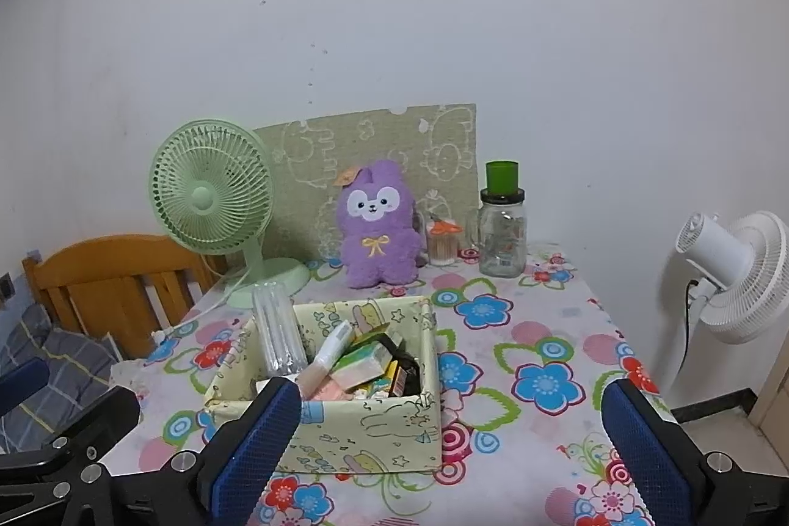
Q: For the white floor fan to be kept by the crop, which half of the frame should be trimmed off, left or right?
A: Left
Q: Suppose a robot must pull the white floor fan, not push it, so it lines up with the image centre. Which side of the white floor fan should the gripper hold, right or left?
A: Left
